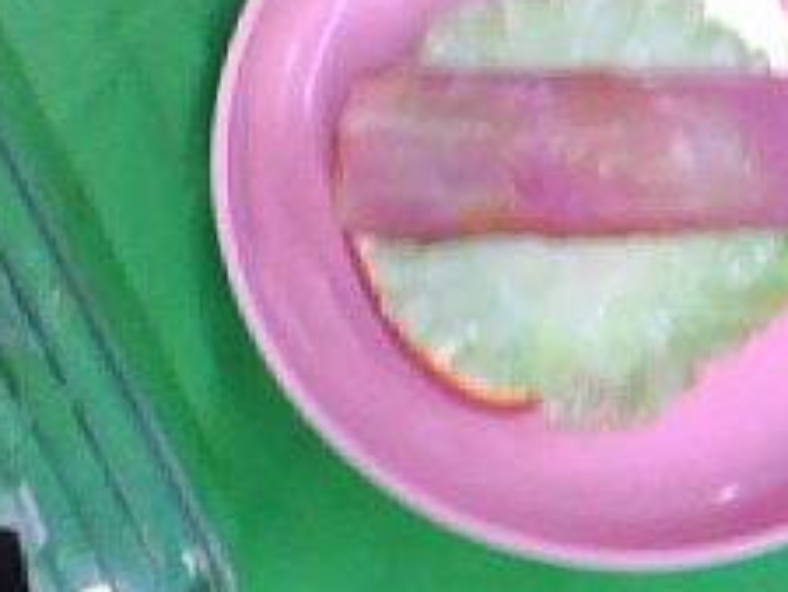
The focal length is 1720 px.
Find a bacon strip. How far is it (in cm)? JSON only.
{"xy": [453, 155], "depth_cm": 42.4}
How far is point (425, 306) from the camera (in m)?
0.427
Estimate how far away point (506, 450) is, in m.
0.438
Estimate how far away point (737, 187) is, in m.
0.433
